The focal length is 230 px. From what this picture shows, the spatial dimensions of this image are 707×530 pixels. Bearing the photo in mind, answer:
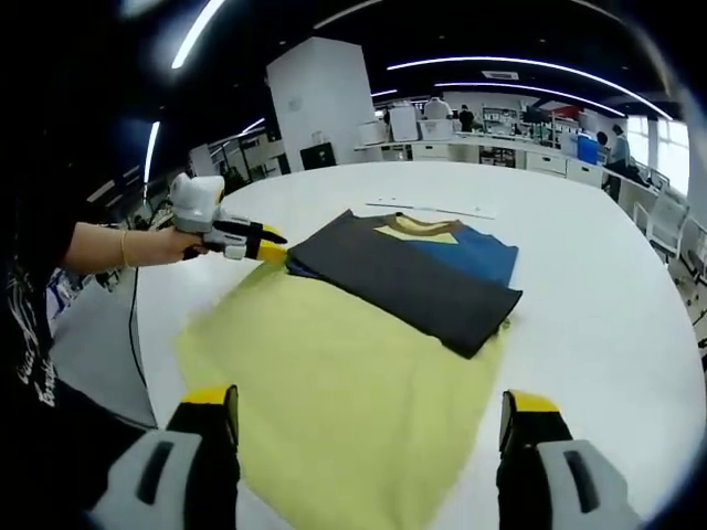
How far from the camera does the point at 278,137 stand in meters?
2.787

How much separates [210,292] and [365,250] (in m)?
0.280

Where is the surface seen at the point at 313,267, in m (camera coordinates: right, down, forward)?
(-0.073, -0.022, 0.326)

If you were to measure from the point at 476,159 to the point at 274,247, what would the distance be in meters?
4.374

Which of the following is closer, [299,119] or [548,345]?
[548,345]

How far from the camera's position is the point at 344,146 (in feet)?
8.621

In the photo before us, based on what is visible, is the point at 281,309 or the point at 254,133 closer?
the point at 281,309

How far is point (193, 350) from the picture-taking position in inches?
9.30

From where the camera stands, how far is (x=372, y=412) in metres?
0.156

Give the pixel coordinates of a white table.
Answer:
[597, 254]

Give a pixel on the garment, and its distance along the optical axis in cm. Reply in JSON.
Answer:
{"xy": [409, 276], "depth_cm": 27.4}

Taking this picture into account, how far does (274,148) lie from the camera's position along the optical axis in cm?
313.6

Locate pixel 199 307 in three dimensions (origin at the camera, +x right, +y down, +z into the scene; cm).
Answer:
(-27.2, 4.0, 31.4)

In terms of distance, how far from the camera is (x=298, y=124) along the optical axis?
2494mm

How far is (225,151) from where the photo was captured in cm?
444.0

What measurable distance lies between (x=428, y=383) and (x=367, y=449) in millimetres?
69

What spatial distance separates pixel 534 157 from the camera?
1.434 meters

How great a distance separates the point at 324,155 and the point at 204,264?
96.96 inches

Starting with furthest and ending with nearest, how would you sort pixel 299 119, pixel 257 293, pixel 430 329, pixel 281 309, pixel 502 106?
pixel 502 106 → pixel 299 119 → pixel 257 293 → pixel 281 309 → pixel 430 329
